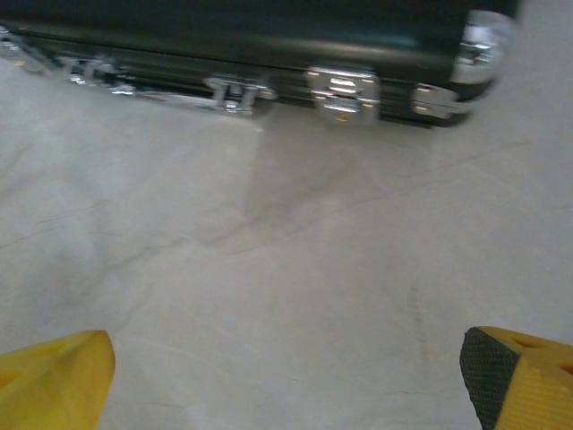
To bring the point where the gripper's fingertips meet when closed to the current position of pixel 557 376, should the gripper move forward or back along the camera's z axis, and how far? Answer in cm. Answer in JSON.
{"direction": "back", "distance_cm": 2.8}

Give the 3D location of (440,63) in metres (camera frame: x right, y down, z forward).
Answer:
(0.051, -0.049, 0.112)

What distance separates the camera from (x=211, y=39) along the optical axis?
13.6 cm

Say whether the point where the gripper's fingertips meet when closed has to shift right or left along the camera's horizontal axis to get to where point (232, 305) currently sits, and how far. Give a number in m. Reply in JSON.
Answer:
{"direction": "left", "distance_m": 0.028}

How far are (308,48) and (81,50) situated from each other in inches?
4.92

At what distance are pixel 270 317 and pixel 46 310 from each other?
0.467 feet

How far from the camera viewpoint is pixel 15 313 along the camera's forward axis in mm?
217

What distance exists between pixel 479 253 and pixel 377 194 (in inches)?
2.09

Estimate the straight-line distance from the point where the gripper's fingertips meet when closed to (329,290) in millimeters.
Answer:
83

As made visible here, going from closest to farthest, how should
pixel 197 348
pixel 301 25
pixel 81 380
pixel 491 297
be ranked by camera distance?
1. pixel 81 380
2. pixel 301 25
3. pixel 491 297
4. pixel 197 348

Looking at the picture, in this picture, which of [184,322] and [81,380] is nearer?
[81,380]

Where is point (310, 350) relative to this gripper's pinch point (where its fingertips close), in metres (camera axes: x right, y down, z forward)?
(0.012, 0.030, 0.077)

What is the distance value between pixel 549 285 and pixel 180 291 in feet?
0.578

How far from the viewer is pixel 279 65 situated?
137mm

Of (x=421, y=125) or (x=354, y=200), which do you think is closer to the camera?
(x=421, y=125)

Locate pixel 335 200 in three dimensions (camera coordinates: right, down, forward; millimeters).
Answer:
(27, -8, 179)

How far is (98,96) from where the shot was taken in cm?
22.9

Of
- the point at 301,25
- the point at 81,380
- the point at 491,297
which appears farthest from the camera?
the point at 491,297

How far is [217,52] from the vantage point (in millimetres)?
141

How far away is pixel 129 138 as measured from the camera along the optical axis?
217 mm

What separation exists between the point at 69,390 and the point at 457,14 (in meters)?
0.145

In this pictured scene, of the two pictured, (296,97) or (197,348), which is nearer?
(296,97)

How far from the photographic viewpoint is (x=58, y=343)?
8.3 centimetres

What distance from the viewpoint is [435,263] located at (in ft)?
0.533

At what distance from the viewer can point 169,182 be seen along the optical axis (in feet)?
0.672

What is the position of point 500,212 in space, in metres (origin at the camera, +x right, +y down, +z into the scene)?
(0.099, -0.002, 0.159)

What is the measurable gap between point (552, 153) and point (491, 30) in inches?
3.30
